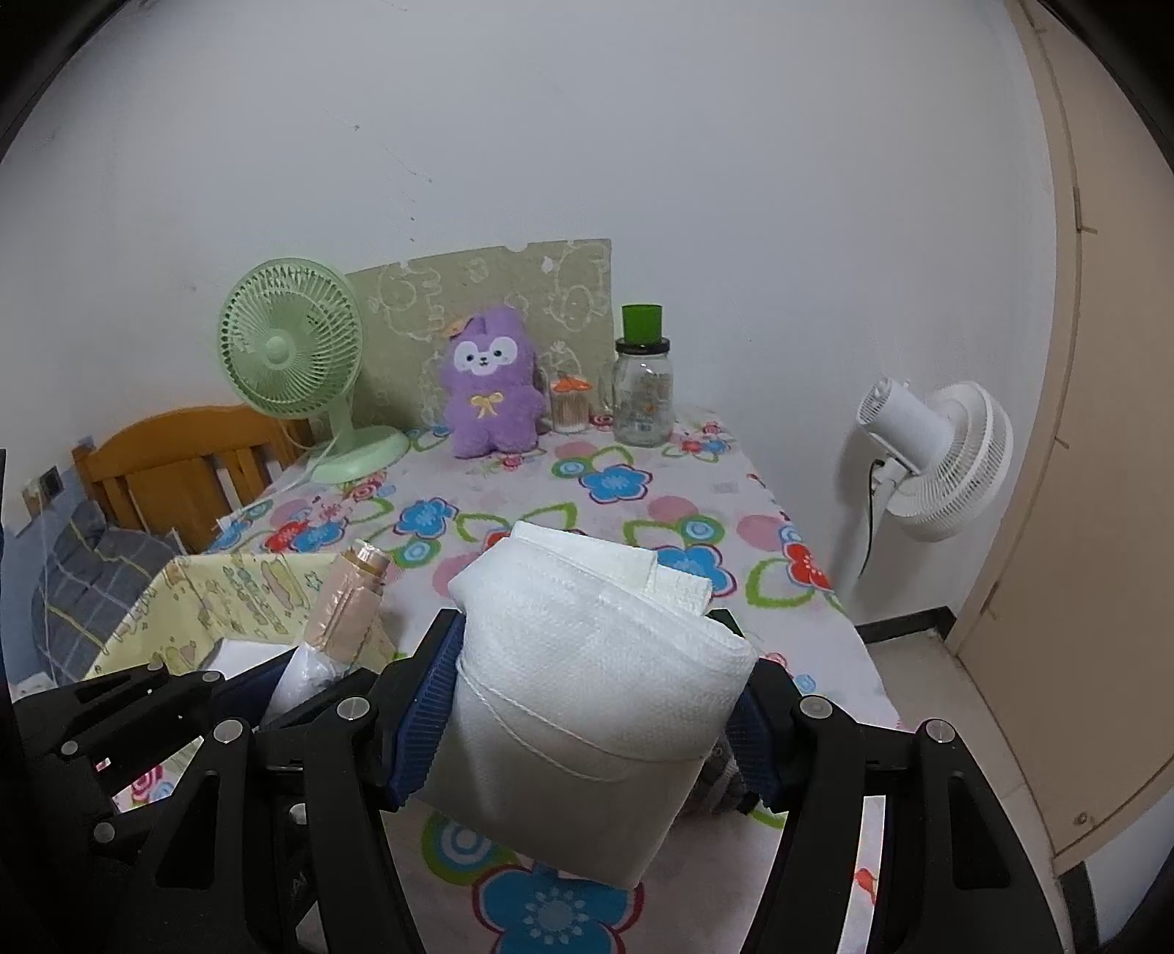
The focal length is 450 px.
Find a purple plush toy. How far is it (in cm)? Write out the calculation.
Pixel: (495, 405)
Edges: (446, 391), (533, 374)
Size in pixels = sqrt((533 - 446)**2 + (391 - 374)**2) = 89 px
Actual size ~ 12.5 cm
Depth = focal length * actual size / size in pixels = 450 * 12.5 / 89 = 63.2 cm
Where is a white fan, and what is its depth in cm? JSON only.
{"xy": [947, 445], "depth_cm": 54.1}
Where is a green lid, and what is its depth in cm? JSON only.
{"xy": [642, 319], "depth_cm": 53.5}
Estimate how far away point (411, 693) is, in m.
0.080
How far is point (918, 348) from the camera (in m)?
0.657
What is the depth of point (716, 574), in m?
0.379
